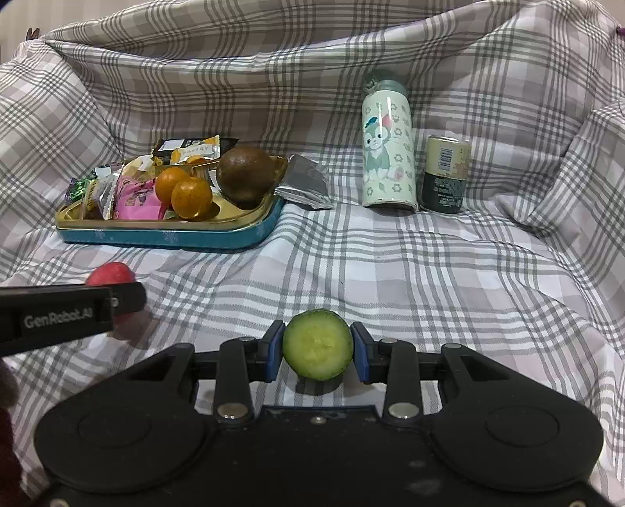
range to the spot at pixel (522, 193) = 0.32 metres
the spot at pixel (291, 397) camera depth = 0.15 metres
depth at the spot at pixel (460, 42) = 0.26 metres
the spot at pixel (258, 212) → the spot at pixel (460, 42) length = 0.33 metres
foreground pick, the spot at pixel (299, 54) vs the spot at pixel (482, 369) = The spot at pixel (482, 369)
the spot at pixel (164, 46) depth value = 0.32 metres
